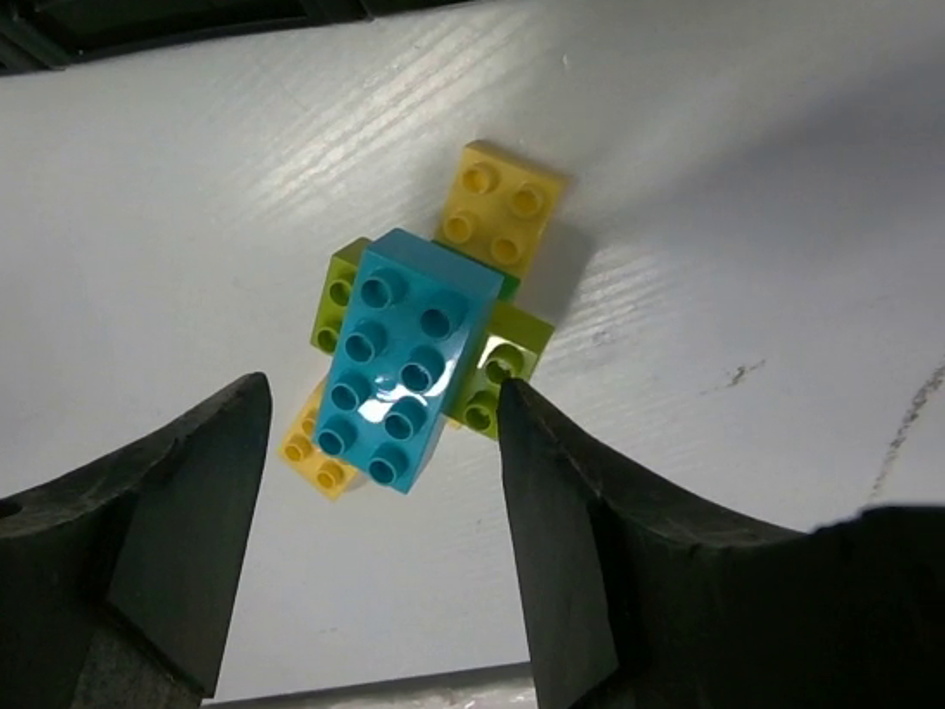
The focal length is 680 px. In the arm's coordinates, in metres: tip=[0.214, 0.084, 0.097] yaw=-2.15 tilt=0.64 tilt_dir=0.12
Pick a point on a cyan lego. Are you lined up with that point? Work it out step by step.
Cyan lego: pixel (401, 357)
Going straight down, the gripper lands at: (418, 358)
Gap right in the picture ≈ -0.005 m
Gap up in the picture ≈ -0.001 m
Picture right, in the arm's axes = (cos(yaw), sin(yaw)) = (cos(-2.15), sin(-2.15)) = (-0.547, -0.837)
Picture up, in the arm's axes = (-sin(yaw), cos(yaw)) = (0.837, -0.547)
Move = gap right × picture right + gap up × picture up = -0.005 × (-0.547, -0.837) + (-0.001) × (0.837, -0.547) = (0.002, 0.005) m
Goal = tip + move = (0.214, 0.084) + (0.002, 0.005) = (0.216, 0.089) m
Length of the move = √(0.002² + 0.005²) = 0.005 m
Lined up (within 0.02 m)? 0.005 < 0.02, so yes
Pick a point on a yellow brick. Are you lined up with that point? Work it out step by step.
Yellow brick: pixel (505, 206)
Going straight down, the gripper lands at: (418, 358)
Gap right in the picture ≈ 0.001 m
Gap up in the picture ≈ 0.024 m
Picture right, in the arm's axes = (cos(yaw), sin(yaw)) = (cos(-2.15), sin(-2.15)) = (-0.547, -0.837)
Picture up, in the arm's axes = (-sin(yaw), cos(yaw)) = (0.837, -0.547)
Move = gap right × picture right + gap up × picture up = 0.001 × (-0.547, -0.837) + 0.024 × (0.837, -0.547) = (0.020, -0.014) m
Goal = tip + move = (0.214, 0.084) + (0.020, -0.014) = (0.234, 0.070) m
Length of the move = √(0.020² + (-0.014)²) = 0.024 m
Lined up (within 0.02 m)? 0.024 ≥ 0.02, so no
